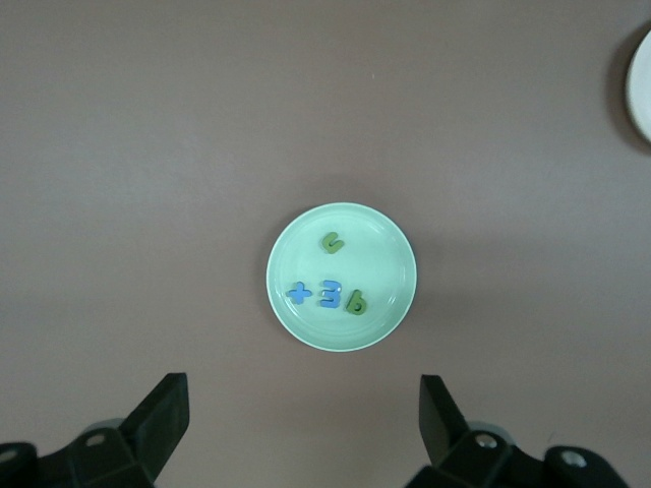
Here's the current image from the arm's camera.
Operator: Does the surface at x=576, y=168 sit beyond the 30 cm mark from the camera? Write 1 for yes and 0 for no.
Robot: 1
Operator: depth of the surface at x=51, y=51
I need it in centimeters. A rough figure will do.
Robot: 48 cm
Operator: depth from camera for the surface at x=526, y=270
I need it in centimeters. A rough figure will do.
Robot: 57 cm
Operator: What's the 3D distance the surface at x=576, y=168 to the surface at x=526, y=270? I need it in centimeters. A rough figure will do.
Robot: 16 cm
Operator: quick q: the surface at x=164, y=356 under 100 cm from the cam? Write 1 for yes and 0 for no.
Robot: 1
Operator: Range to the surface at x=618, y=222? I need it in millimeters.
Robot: 581 mm
